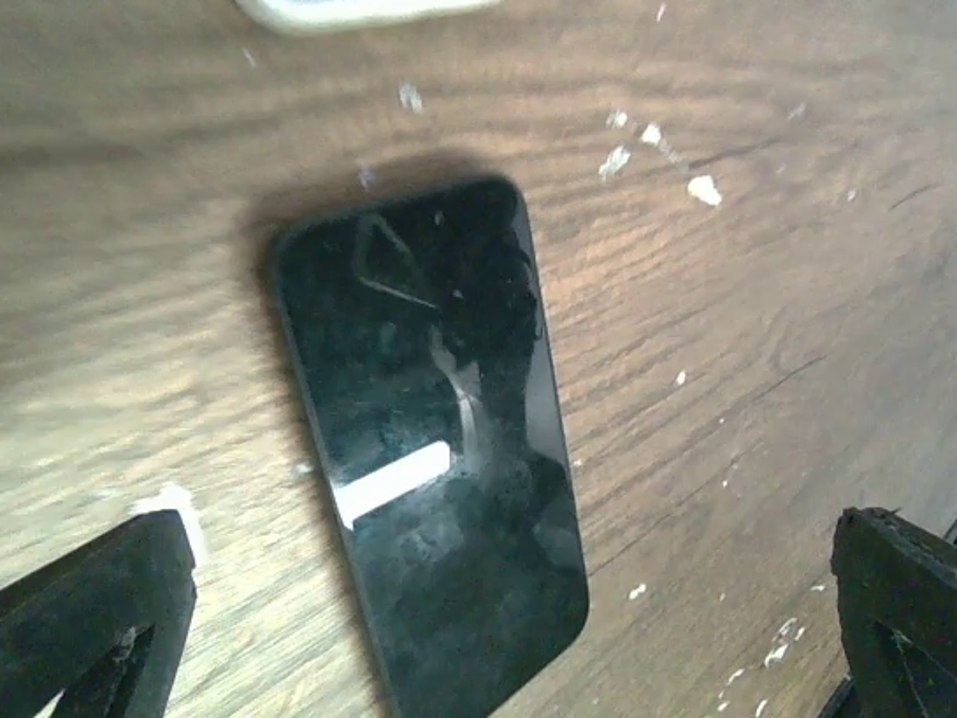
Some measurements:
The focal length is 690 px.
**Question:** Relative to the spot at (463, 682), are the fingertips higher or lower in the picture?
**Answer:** higher

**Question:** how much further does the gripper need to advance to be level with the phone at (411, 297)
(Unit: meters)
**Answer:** approximately 0.080 meters

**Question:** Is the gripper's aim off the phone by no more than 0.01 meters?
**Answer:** no

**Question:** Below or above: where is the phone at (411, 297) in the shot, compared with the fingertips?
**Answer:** above

